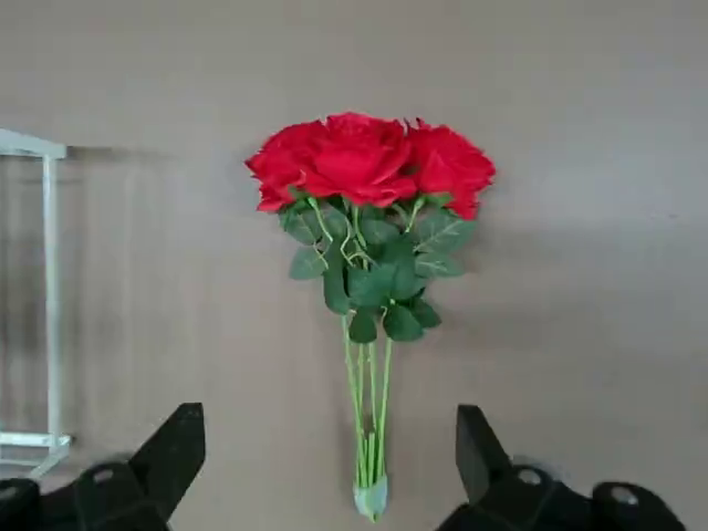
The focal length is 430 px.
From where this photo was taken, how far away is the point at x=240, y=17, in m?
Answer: About 0.398 m.
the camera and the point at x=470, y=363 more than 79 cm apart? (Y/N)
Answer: N.
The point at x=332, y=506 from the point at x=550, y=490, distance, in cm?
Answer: About 42.0 cm.
